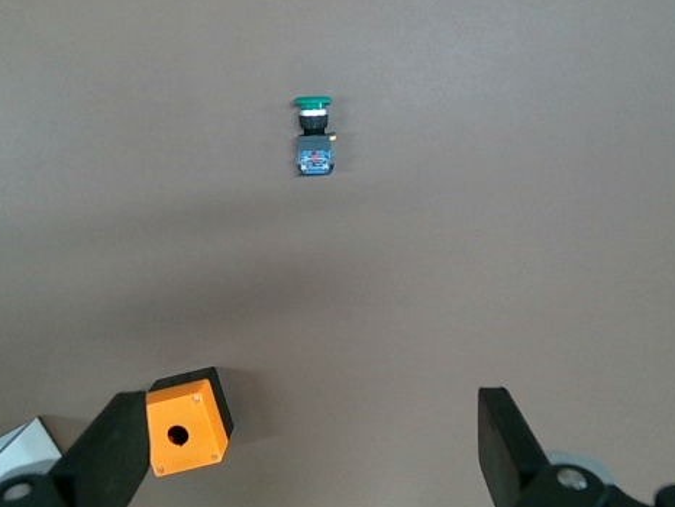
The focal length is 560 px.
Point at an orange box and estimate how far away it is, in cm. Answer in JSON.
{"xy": [189, 410], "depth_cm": 56.8}
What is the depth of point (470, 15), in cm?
56.3
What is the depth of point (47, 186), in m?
0.595
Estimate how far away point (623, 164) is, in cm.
58.5
